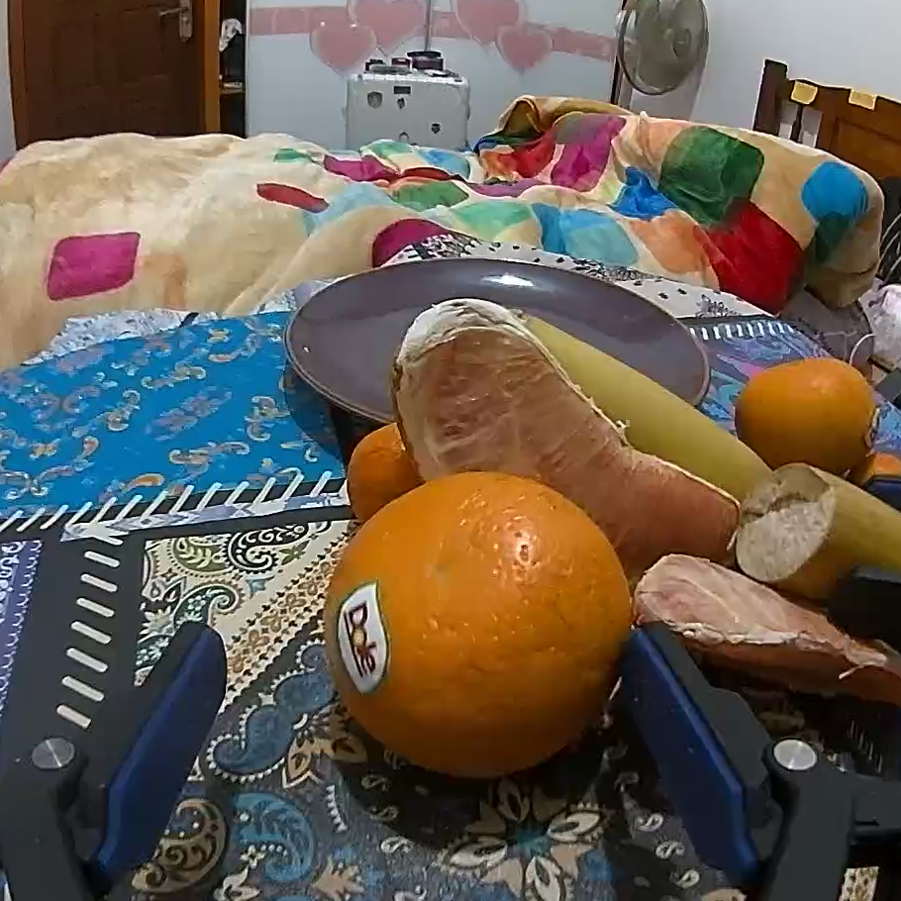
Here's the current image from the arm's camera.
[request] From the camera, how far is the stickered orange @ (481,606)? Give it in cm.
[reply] 10.5cm
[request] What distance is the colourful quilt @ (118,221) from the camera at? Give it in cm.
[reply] 52.0cm
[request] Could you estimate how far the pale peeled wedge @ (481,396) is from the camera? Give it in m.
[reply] 0.151m
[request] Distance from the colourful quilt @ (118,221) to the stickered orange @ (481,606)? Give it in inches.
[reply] 23.3in
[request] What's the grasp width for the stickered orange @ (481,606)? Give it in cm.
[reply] 5.9cm
